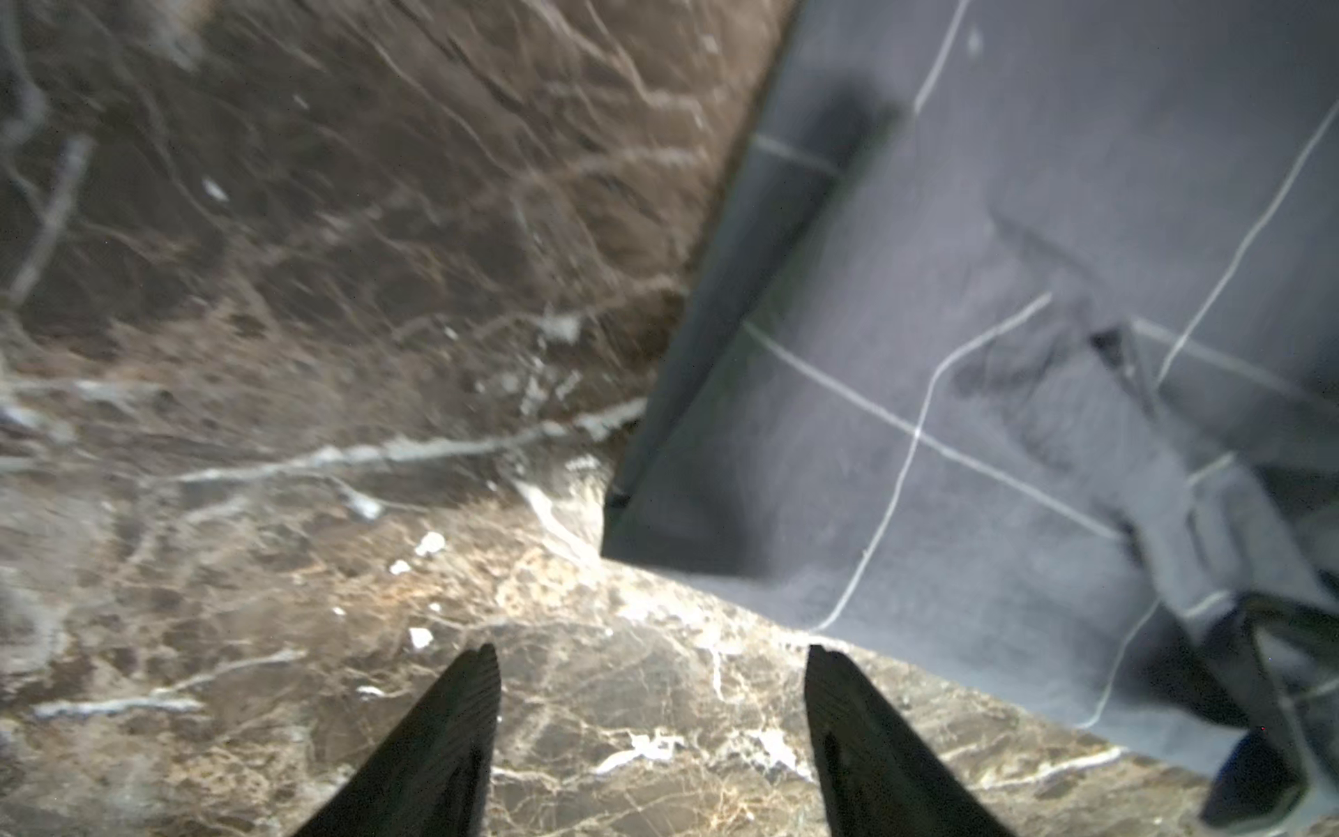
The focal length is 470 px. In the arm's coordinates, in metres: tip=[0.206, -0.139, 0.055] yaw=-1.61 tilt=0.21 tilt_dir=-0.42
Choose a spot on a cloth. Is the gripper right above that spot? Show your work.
Cloth: at (983, 446)
Going straight down, the gripper lands at: (651, 564)
Offset right in the image ≈ 0.081 m
Offset up in the image ≈ 0.035 m
Image right, in the arm's axes = (cos(yaw), sin(yaw)) = (cos(-1.61), sin(-1.61)) = (-0.039, -0.999)
Image up, in the arm's axes = (-sin(yaw), cos(yaw)) = (0.999, -0.039)
Move = offset right × image right + offset up × image up = 0.081 × (-0.039, -0.999) + 0.035 × (0.999, -0.039) = (0.032, -0.082) m
Goal = tip + move = (0.206, -0.139) + (0.032, -0.082) = (0.238, -0.221) m
Length of the move = √(0.032² + (-0.082)²) = 0.088 m
Lined up (within 0.02 m)? 0.088 ≥ 0.02, so no
